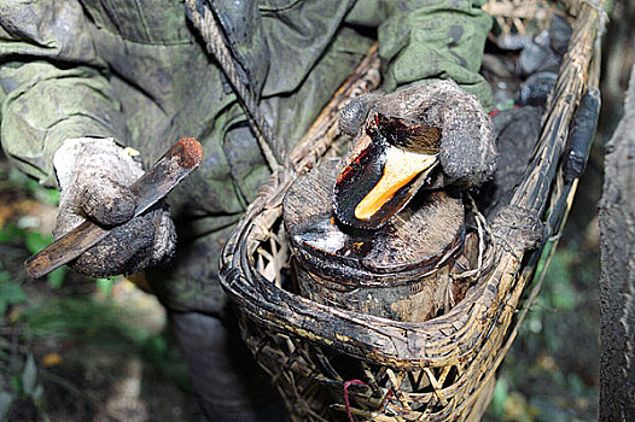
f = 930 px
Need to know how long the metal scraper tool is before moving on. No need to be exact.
0.18 metres

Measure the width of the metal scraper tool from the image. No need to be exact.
0.03 metres

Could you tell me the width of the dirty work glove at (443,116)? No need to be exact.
0.12 metres

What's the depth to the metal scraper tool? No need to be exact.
0.80 metres

